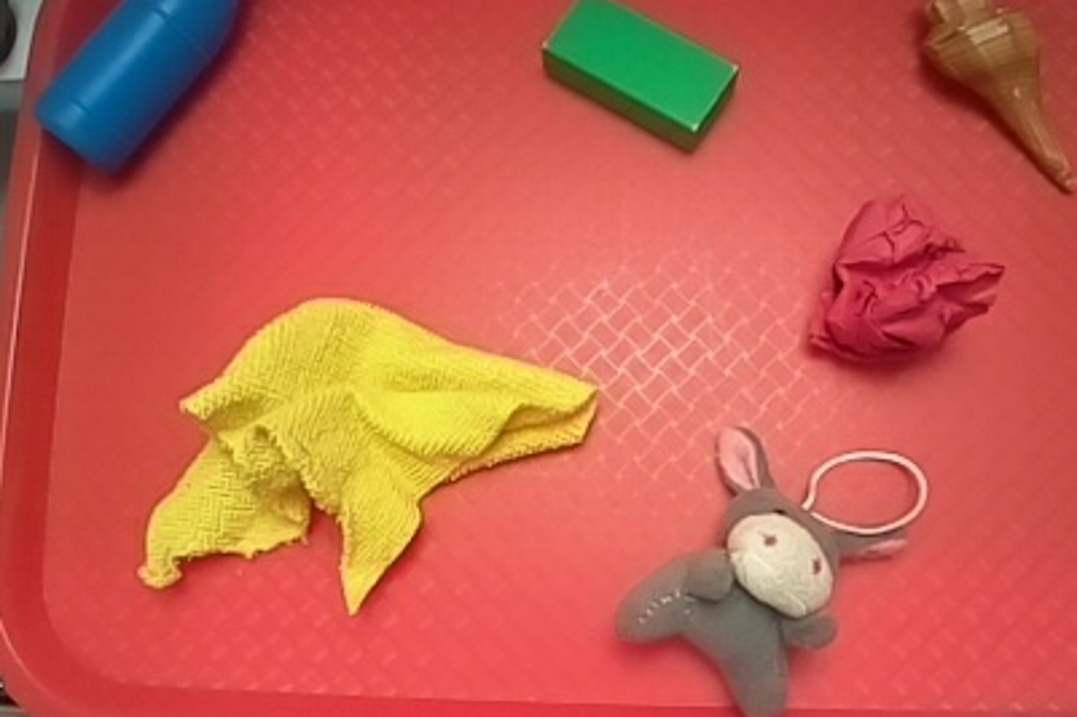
Input: How long would the green block be if I held it up to a ruler? Tell me briefly.
Output: Best guess, 6.4 centimetres.
Input: How far away does the shell sit from the point where this was shot? Tell me briefly.
Output: 28.3 centimetres, roughly.
Input: Teleop here, how wide is the green block so I can set the jaws? Tell me briefly.
Output: Best guess: 3.3 centimetres.
Input: Estimate the distance from the camera to the green block. Tell me briefly.
Output: About 30.0 centimetres.
